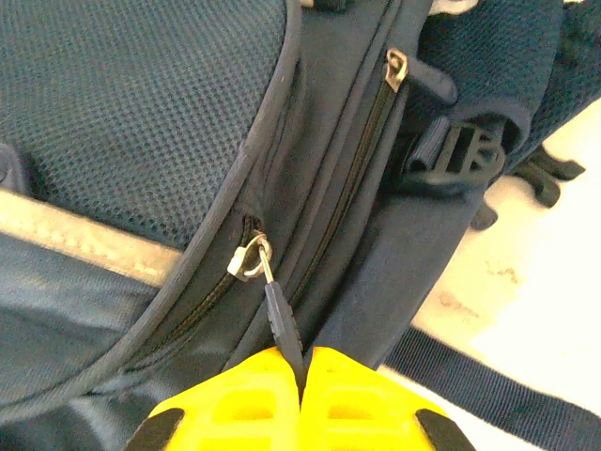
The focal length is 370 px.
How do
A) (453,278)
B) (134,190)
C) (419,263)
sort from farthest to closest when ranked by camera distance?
(453,278) → (419,263) → (134,190)

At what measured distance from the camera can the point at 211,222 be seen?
10.4 centimetres

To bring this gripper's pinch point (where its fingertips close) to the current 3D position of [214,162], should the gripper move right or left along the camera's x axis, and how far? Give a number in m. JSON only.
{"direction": "left", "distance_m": 0.026}

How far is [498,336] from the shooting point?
17.6cm

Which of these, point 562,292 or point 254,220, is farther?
point 562,292

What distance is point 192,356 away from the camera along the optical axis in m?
0.119

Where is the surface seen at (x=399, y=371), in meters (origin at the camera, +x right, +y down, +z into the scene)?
(0.049, 0.070, 0.180)

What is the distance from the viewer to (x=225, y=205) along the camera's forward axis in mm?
106

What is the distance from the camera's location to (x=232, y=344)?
0.123 meters

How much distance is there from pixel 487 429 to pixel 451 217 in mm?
99

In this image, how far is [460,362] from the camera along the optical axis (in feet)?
0.576

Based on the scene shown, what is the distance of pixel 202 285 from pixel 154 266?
15 millimetres

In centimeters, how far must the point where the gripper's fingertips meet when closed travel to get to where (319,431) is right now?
3.6

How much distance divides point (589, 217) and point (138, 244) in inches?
8.23

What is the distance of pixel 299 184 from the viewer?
0.130 m

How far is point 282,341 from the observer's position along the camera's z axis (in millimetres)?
85

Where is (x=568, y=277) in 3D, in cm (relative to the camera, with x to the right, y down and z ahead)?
(13.1, 2.4, 17.8)

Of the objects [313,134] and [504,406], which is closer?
[313,134]

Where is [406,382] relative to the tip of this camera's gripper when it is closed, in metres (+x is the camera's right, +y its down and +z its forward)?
(0.050, 0.038, 0.084)

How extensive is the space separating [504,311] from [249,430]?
0.162 metres

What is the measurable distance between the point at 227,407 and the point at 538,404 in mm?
160

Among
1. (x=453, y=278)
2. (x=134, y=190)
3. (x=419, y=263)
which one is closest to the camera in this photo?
(x=134, y=190)

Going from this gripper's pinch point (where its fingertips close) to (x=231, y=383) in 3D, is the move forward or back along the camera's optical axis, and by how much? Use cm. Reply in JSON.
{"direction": "back", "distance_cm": 2.0}

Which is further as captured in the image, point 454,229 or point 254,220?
point 454,229

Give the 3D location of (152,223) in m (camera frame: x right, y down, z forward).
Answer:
(-0.042, -0.002, 0.106)

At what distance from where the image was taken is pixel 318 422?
0.060m

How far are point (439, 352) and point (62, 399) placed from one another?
0.156m
